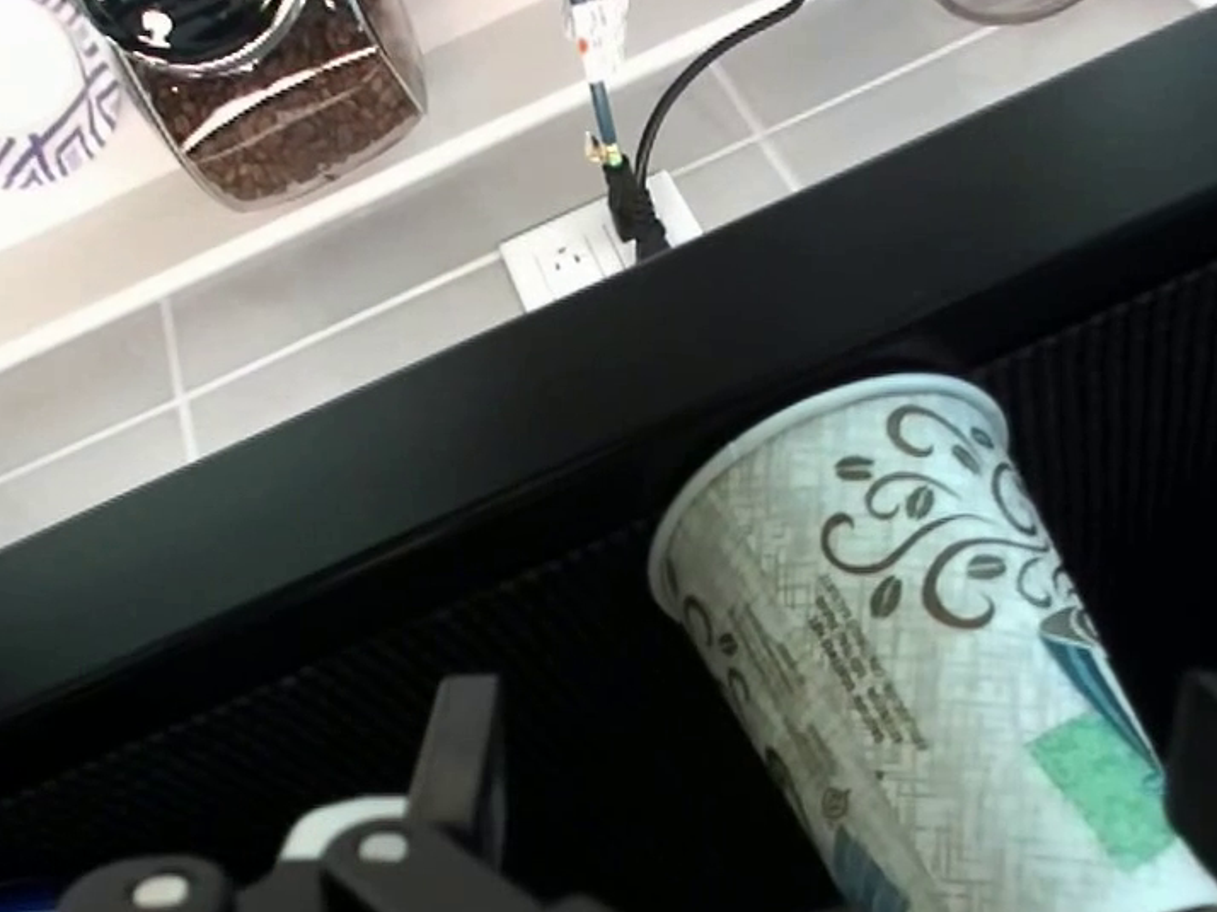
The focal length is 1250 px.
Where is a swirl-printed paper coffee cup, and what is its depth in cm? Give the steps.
Location: (861, 582)
Edges: (774, 776), (1091, 630)
Span in the image = √((1091 − 774)² + (776 − 630)²) = 349 px
Actual span ≈ 6.4 cm
Depth = focal length × actual span / span in the image = 1250 × 6.4 / 349 = 22.9 cm
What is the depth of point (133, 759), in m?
0.283
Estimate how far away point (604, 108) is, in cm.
69.5
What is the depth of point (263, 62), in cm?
65.8
